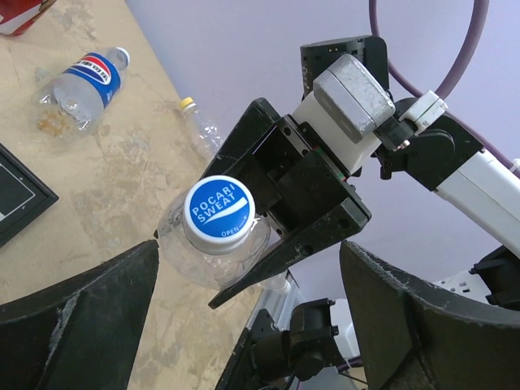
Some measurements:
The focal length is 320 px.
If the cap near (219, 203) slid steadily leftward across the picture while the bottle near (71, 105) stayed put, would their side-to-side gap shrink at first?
yes

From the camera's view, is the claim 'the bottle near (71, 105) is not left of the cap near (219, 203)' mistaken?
yes

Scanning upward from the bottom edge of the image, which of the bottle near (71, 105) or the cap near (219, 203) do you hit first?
the cap

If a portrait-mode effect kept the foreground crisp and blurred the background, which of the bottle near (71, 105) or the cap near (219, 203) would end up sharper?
the cap

